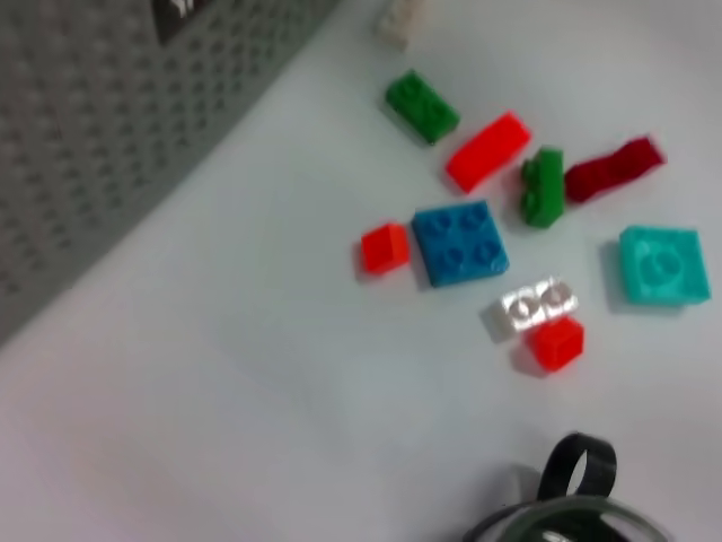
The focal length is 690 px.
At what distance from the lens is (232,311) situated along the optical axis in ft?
0.839

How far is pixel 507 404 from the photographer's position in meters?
0.262

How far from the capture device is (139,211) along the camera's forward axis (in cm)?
24.4

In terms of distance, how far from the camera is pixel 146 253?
25.8 cm

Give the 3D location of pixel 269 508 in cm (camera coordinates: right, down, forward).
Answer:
(-2.8, 7.9, 23.3)

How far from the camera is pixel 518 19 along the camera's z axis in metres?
0.335

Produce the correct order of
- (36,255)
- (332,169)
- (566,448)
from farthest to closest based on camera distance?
1. (332,169)
2. (566,448)
3. (36,255)

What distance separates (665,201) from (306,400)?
18.6 centimetres

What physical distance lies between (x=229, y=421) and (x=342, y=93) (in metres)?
0.149

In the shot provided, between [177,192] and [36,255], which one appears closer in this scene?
[36,255]

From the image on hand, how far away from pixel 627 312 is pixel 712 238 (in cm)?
5.9

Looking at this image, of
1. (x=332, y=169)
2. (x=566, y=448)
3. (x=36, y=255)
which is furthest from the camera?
(x=332, y=169)

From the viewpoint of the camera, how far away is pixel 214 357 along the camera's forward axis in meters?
0.248

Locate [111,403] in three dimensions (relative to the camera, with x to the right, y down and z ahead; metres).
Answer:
(-0.082, 0.044, 0.236)

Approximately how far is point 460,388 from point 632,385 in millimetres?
71

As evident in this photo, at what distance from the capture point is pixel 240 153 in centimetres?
28.1

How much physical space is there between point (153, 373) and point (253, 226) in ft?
0.222

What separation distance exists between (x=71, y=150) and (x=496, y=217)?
175 mm

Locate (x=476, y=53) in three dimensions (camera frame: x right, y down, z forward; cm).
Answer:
(5.8, -10.4, 32.3)

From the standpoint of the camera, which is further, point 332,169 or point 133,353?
point 332,169

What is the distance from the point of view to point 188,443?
236 millimetres

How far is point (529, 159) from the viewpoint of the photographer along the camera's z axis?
0.294 meters
